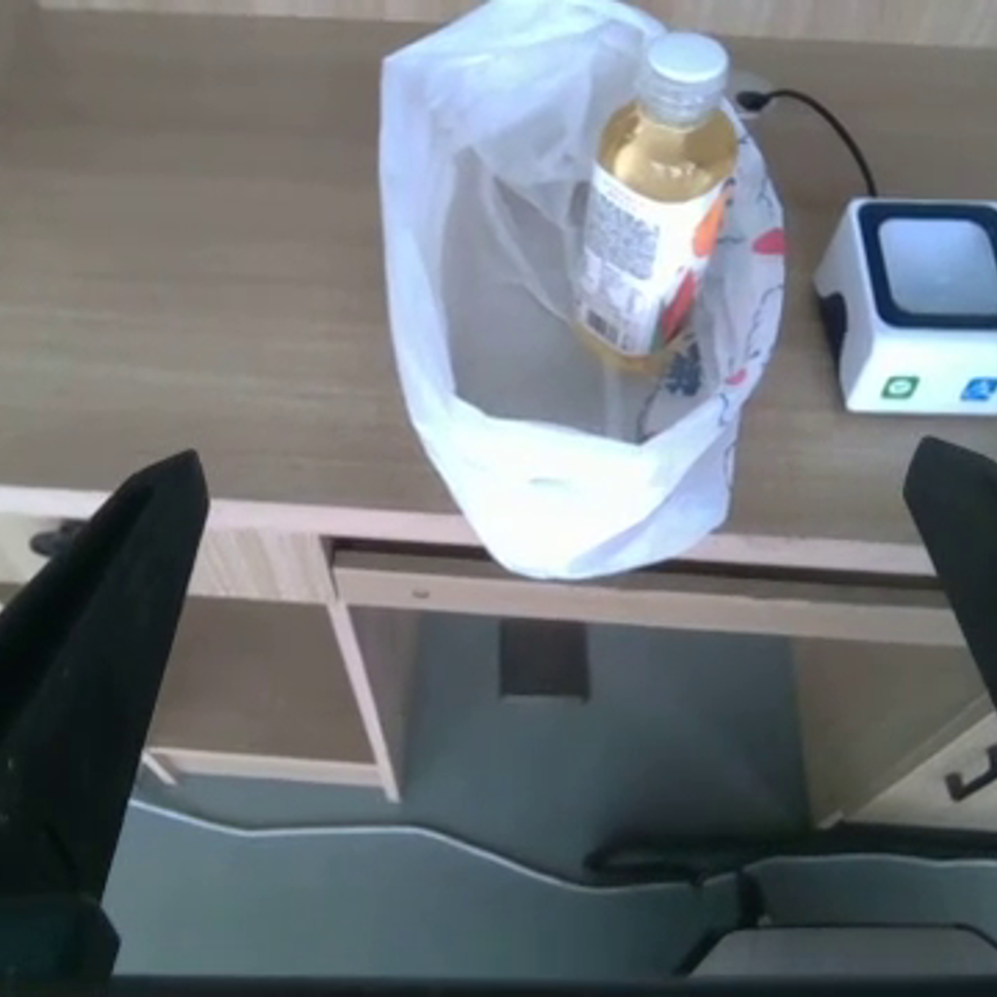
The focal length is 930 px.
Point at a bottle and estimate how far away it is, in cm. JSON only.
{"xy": [668, 148], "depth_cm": 43.2}
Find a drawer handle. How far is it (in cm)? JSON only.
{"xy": [962, 787], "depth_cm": 82.5}
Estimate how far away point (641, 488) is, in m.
0.422
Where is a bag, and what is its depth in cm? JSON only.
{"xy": [588, 502], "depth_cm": 41.8}
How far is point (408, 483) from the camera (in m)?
0.500
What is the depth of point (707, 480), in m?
0.467
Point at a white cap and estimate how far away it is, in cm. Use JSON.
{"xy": [685, 56], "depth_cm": 41.1}
